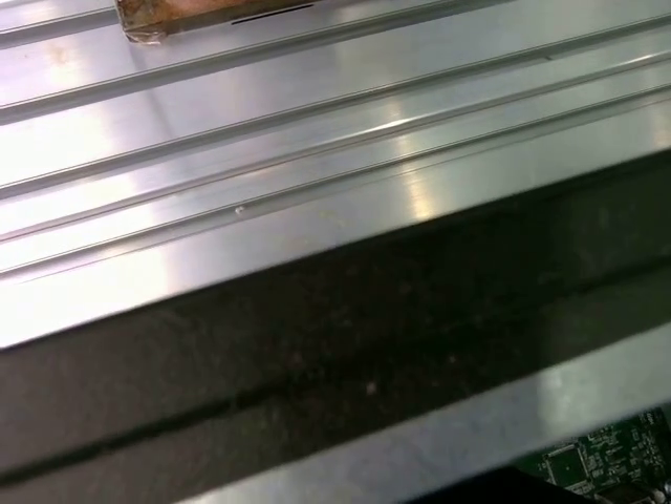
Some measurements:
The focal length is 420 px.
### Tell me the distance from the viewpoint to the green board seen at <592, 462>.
Approximately 18 cm.

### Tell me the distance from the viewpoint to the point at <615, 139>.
Approximately 22 cm.

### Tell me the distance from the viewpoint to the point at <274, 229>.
Approximately 21 cm.

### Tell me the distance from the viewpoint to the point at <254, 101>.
Approximately 21 cm.

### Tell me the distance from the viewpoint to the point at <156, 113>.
Approximately 21 cm.

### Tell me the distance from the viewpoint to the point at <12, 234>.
Approximately 20 cm.

